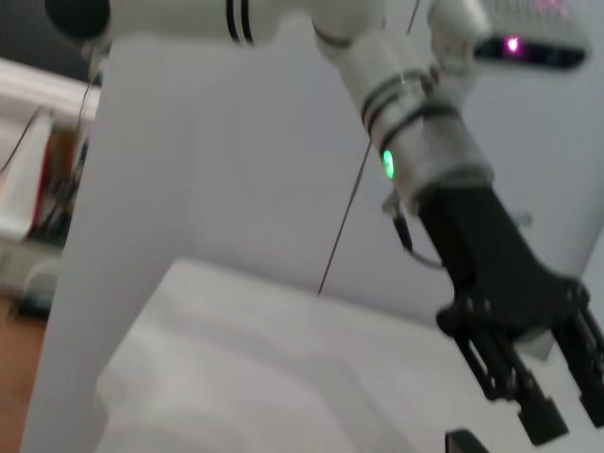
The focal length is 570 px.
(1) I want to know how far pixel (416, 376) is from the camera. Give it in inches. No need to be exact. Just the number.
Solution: 27
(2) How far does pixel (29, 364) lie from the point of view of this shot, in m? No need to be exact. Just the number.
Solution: 1.71
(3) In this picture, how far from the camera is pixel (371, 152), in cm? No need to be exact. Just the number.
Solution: 84
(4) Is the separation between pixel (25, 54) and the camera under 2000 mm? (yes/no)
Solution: no
